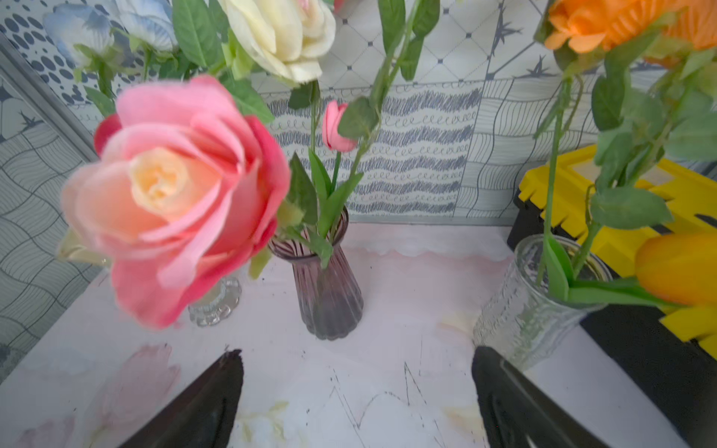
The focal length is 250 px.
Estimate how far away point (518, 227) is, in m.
0.45
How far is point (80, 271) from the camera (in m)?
0.56
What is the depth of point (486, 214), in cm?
55.9
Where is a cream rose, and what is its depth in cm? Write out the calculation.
Location: (285, 31)
Edges: (238, 41), (332, 41)
Span in the image = 332 - 238 = 94 px
Real span ~ 5.9 cm
Distance = focal length * real span / span in the image = 250 * 5.9 / 94 = 15.7 cm
